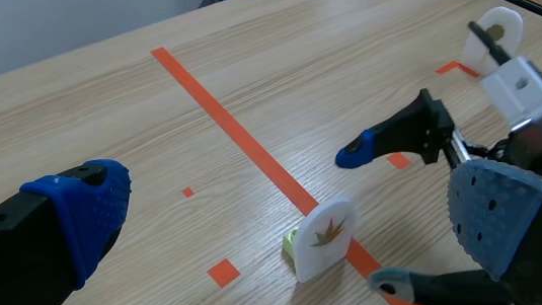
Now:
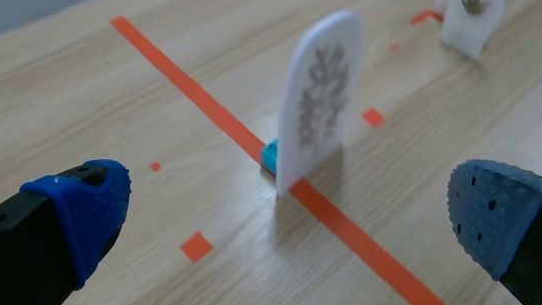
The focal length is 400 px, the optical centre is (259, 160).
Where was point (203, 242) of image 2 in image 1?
[230, 268]
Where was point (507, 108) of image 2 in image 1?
hidden
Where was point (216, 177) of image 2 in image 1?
[245, 206]
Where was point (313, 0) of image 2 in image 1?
[344, 44]
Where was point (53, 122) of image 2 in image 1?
[94, 142]
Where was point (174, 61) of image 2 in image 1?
[211, 93]
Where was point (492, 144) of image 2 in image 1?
hidden
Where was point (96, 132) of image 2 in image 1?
[134, 154]
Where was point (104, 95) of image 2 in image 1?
[144, 121]
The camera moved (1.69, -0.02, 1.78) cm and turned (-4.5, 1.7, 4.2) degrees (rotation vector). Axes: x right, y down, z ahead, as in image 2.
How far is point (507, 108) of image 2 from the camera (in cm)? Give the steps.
In image 1: hidden, so can't triangulate
Estimated depth ~ 40.6 cm
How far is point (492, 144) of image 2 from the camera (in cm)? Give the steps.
In image 1: hidden, so can't triangulate
Estimated depth ~ 37.8 cm
